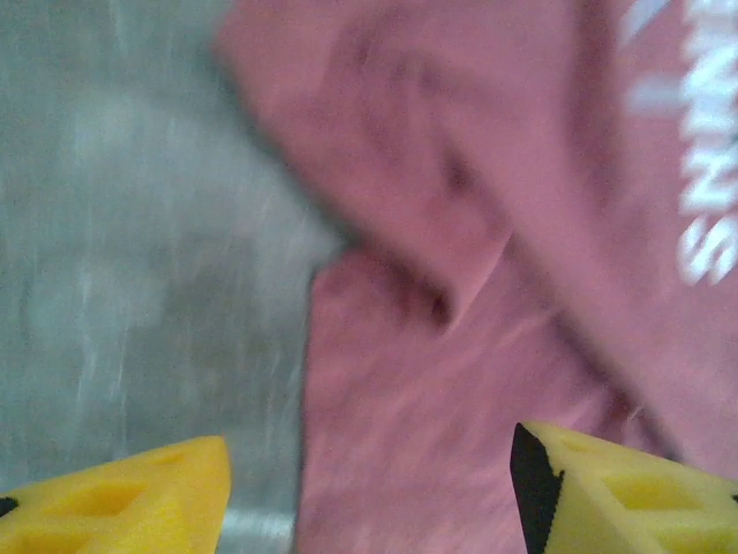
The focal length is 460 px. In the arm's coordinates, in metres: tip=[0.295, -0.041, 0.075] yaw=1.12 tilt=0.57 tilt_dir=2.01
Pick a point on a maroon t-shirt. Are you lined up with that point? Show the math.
Maroon t-shirt: at (528, 156)
Spot straight below the gripper: (302, 380)
Error right in the image ≈ 0.092 m
Error up in the image ≈ 0.080 m
Image right, in the arm's axes = (cos(yaw), sin(yaw)) = (cos(1.12), sin(1.12)) = (0.436, 0.900)
Image up, in the arm's axes = (-sin(yaw), cos(yaw)) = (-0.900, 0.436)
Move = error right × image right + error up × image up = 0.092 × (0.436, 0.900) + 0.080 × (-0.900, 0.436) = (-0.032, 0.118) m
Goal = tip + move = (0.295, -0.041) + (-0.032, 0.118) = (0.263, 0.077) m
Length of the move = √((-0.032)² + 0.118²) = 0.122 m
Lined up (within 0.02 m)? 0.122 ≥ 0.02, so no
